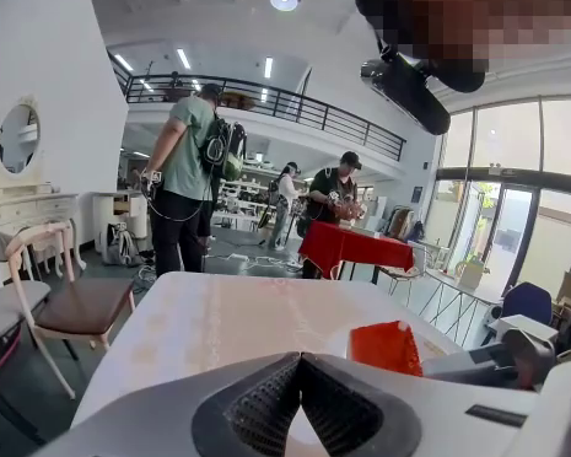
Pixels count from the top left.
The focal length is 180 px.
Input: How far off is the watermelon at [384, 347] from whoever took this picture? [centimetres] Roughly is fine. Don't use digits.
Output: eleven centimetres
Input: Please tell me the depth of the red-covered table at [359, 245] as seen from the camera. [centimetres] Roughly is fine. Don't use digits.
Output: one hundred twenty-seven centimetres
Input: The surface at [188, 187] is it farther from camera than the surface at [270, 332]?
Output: yes
